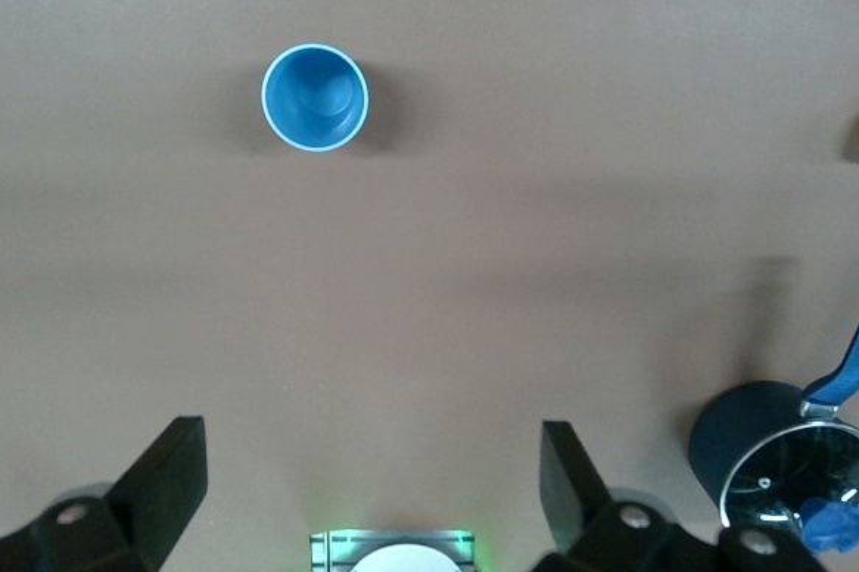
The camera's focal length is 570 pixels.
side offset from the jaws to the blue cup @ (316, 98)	3 inches left
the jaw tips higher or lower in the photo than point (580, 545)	higher
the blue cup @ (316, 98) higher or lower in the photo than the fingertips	higher
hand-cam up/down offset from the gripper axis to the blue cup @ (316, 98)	5 inches up
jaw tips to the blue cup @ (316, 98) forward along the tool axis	15 inches
